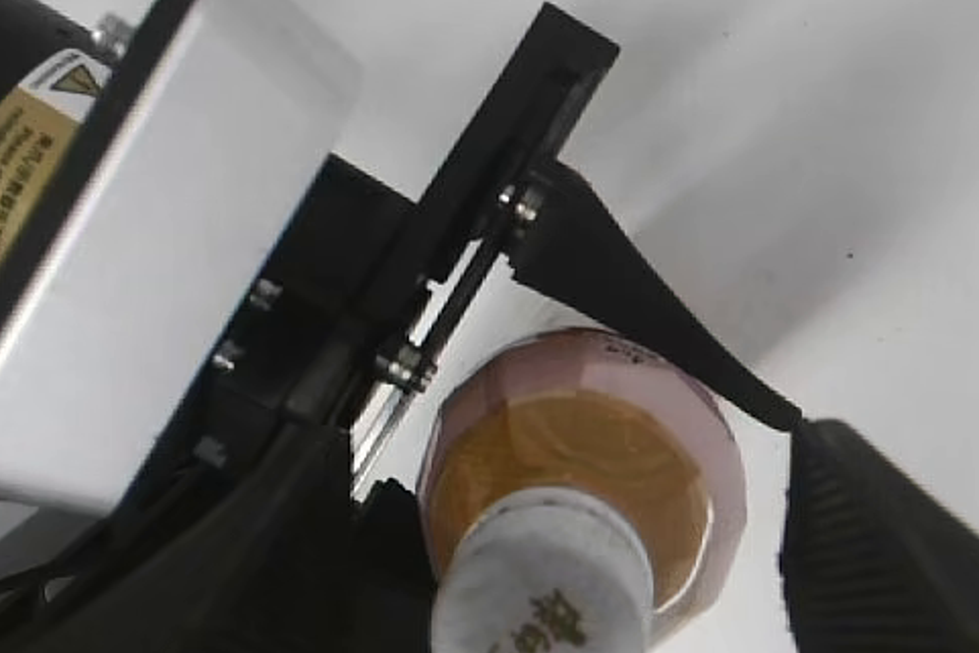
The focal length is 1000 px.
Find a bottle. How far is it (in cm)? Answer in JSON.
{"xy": [619, 552], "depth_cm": 13.7}
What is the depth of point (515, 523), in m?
0.138
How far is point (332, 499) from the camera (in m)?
0.109
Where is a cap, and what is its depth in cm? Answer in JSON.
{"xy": [542, 617], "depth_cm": 13.3}
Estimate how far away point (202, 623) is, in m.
0.078
